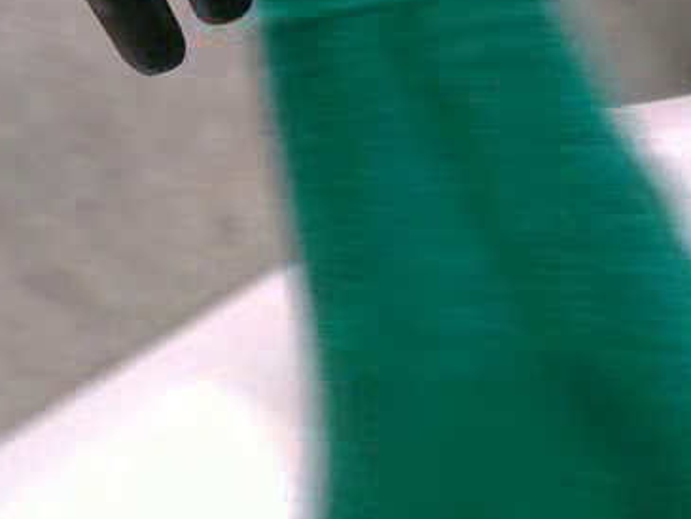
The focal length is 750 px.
Could you figure out which of the spot at (38, 370) and the spot at (254, 394) is farther away?
the spot at (38, 370)
Distance of the spot at (139, 256) from the lens?
779 millimetres
Find which of the spot at (118, 88) and the spot at (637, 23) lies farther from the camera.
the spot at (637, 23)
So how far is the spot at (637, 23) from the spot at (27, 199)?
1028 millimetres
dist the spot at (38, 370) to the spot at (139, 256)?
139 millimetres
At what distance from the camera does the spot at (27, 199) appear?
725 millimetres
How far is the spot at (254, 394) to the spot at (118, 88)?
367 millimetres
Tell me the distance from the viewpoint to the spot at (216, 40).
816 millimetres
